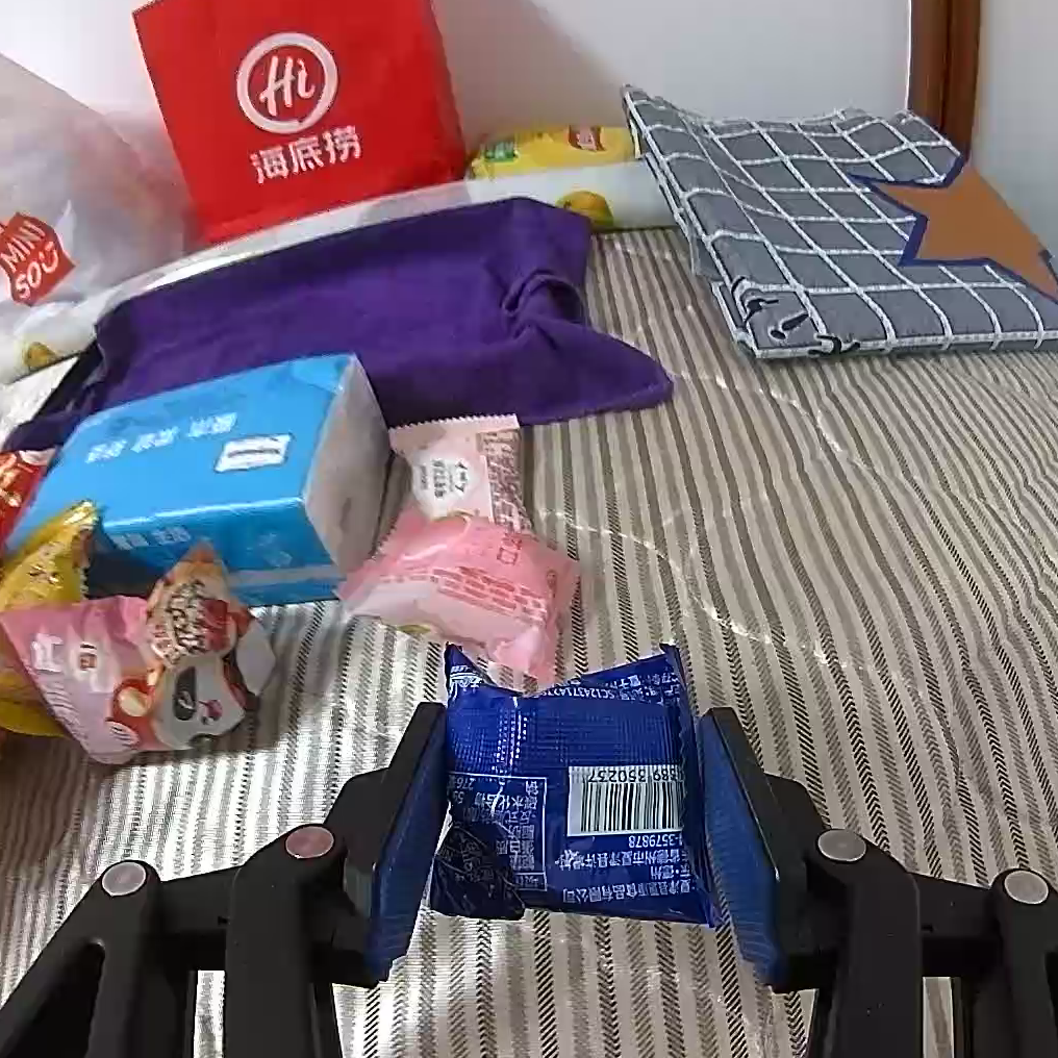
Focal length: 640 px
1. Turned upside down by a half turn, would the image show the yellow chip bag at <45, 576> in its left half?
no
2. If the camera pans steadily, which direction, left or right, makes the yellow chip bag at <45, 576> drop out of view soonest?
right
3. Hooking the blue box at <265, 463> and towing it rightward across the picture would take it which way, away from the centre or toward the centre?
toward the centre
